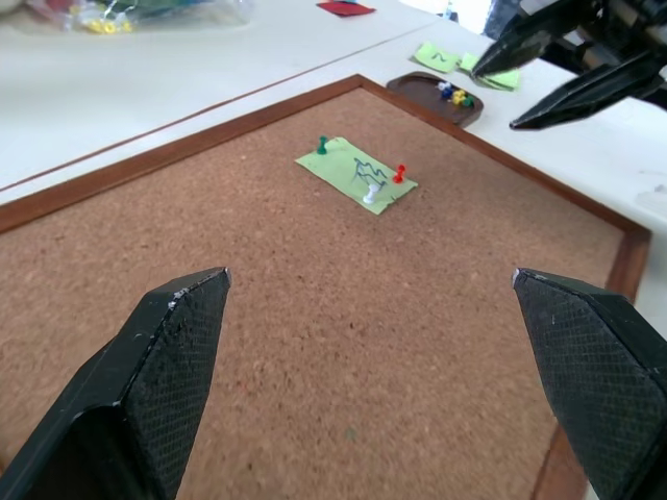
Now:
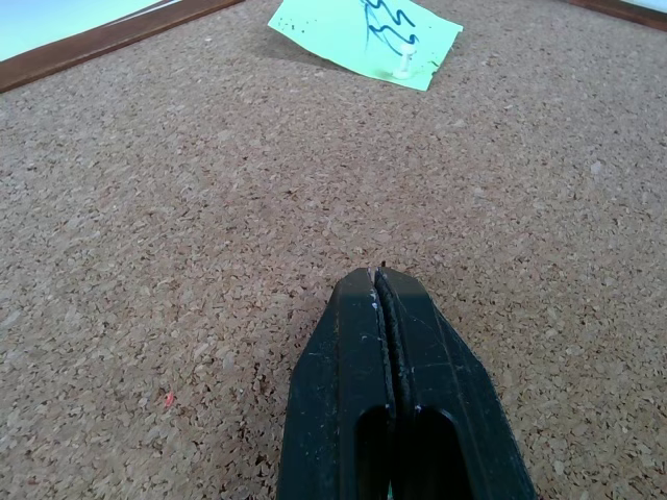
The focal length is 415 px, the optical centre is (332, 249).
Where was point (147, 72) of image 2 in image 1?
[205, 180]
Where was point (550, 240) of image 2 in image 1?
[441, 317]
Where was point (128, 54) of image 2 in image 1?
[192, 164]
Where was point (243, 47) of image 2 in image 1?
[267, 166]
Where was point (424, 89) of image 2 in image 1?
[381, 211]
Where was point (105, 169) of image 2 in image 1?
[188, 251]
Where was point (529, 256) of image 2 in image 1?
[428, 326]
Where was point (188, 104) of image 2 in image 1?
[234, 209]
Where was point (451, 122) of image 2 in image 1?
[395, 238]
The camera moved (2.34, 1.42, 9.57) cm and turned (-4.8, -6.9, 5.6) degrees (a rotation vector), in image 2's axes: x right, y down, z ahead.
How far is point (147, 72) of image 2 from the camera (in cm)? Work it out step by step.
In image 1: (205, 180)
Lens distortion: small
Without the rotation = (205, 180) rotated by (4.8, 6.9, -5.6) degrees = (249, 157)
Parallax in x = 249 - 147 = 102 px
Pixels from centre = 249 - 332 = -83 px
Depth = (focal length * move right - pixels from centre * move ahead) / parallax = (415 * 2.34 - (-83) * 9.57) / 102 = (971.1 - (-794.31)) / 102 = 1765.41 / 102 = 17.3 cm
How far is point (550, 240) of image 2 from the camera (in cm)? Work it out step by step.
In image 1: (441, 317)
Lens distortion: small
Without the rotation = (441, 317) rotated by (4.8, 6.9, -5.6) degrees = (500, 270)
Parallax in x = 500 - 550 = -50 px
Pixels from centre = 500 - 332 = 168 px
Depth = (focal length * move right - pixels from centre * move ahead) / parallax = (415 * 2.34 - 168 * 9.57) / (-50) = (971.1 - 1607.76) / (-50) = -636.66 / (-50) = 12.7 cm
